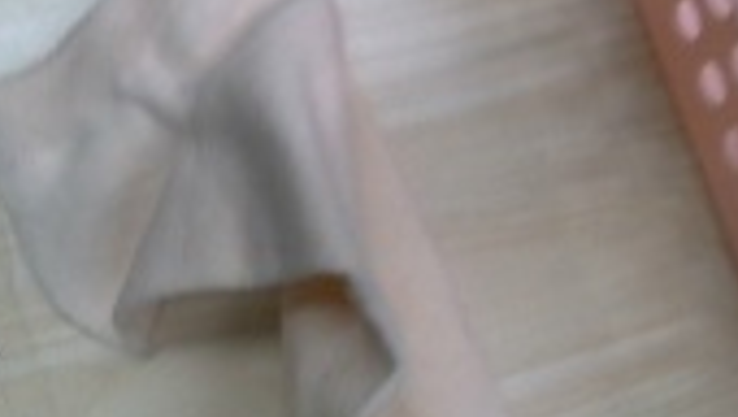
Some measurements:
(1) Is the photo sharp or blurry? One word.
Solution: Blurry
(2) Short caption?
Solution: Crumpled beige fabric on a pale surface
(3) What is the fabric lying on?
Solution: The fabric is lying on a pale surface that looks like wood.
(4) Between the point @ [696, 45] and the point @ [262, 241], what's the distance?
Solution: 0.102 m.
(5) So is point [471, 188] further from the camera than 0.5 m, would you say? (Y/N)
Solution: N.
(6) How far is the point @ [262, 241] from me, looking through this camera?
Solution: 0.201 m.
